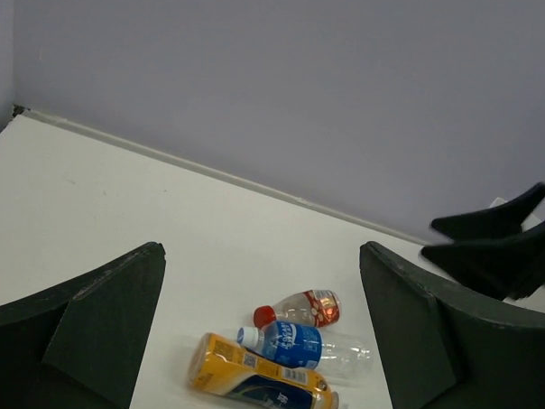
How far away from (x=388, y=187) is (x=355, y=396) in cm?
50.6

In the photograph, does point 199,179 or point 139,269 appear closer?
point 139,269

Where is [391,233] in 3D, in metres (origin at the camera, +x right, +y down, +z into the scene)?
(0.321, 0.078, 0.950)

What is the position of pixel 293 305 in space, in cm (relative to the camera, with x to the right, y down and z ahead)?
(3.3, 15.8, 55.0)

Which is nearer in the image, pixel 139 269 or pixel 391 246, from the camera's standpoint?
pixel 139 269

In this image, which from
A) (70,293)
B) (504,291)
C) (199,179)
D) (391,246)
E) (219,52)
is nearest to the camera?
(70,293)

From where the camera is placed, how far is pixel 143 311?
126 mm

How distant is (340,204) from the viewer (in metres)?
0.896

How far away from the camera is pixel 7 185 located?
0.519 meters

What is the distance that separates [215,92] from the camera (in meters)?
0.680

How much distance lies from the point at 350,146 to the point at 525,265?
523 mm

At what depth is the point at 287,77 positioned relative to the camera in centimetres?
67.0

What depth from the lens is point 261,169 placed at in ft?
2.648

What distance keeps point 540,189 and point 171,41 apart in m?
0.584

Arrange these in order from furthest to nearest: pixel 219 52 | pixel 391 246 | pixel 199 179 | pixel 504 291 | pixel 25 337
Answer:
pixel 391 246 > pixel 199 179 > pixel 219 52 > pixel 504 291 > pixel 25 337

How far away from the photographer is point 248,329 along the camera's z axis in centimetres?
48.1

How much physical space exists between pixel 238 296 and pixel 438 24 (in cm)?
58.8

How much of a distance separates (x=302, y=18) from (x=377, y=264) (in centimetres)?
58.5

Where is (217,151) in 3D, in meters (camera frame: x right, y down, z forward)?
(-0.120, -0.115, 0.766)

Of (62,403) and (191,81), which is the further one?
(191,81)

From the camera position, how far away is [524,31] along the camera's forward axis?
643 mm

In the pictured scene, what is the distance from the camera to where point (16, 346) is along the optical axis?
0.065 meters

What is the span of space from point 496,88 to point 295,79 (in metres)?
0.417
